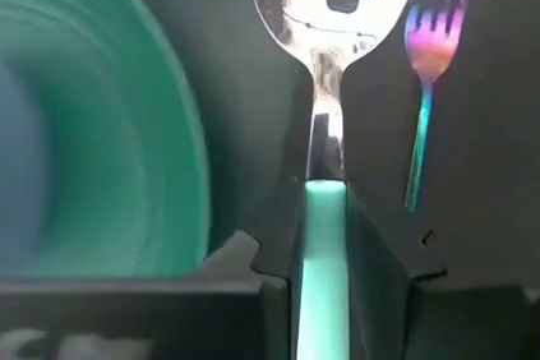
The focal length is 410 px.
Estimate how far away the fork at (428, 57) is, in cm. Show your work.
Physical size ≈ 1.9 cm
Endpoints: (406, 52), (450, 62)
Apparent size = √((450 − 406)² + (62 − 52)²) = 45 px
Depth = focal length × physical size ÷ apparent size = 410 × 1.9 ÷ 45 = 17.3 cm
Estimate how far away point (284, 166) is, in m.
0.189
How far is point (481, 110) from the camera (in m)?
0.171
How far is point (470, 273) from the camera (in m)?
0.060
